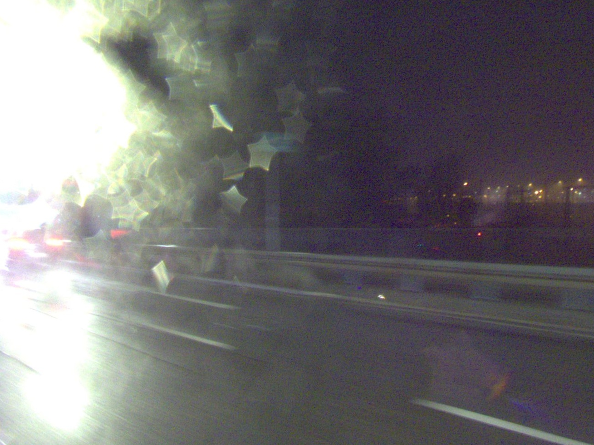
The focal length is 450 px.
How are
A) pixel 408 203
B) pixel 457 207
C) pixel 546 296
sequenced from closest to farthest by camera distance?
pixel 546 296
pixel 408 203
pixel 457 207

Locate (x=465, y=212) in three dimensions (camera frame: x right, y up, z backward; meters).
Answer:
(22.18, 1.33, -62.25)

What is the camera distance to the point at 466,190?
63.3 m

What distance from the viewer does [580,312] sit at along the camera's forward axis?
6941mm

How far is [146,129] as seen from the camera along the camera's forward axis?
28.1 meters

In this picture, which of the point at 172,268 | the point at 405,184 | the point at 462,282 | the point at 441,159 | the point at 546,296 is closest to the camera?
the point at 546,296

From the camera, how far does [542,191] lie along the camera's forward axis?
1496 inches

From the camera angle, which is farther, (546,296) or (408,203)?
(408,203)

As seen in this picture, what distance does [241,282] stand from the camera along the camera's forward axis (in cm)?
1083

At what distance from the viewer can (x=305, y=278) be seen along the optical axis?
10072 mm

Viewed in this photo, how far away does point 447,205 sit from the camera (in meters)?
69.0

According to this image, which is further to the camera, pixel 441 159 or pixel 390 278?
pixel 441 159

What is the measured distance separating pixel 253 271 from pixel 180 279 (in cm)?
215

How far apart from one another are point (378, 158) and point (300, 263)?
42.5 meters

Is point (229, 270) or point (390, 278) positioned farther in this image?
point (229, 270)

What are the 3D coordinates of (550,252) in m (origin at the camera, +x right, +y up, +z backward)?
(5.19, -0.59, -9.85)

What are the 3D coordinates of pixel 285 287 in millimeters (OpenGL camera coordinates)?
(-260, -1380, -9909)

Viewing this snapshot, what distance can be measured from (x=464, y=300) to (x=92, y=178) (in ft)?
71.8

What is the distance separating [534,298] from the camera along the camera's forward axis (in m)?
7.83

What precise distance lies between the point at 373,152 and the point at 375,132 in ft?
14.5

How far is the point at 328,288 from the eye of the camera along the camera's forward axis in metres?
9.52

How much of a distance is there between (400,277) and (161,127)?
81.3ft

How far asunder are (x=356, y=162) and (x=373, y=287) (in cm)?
1566
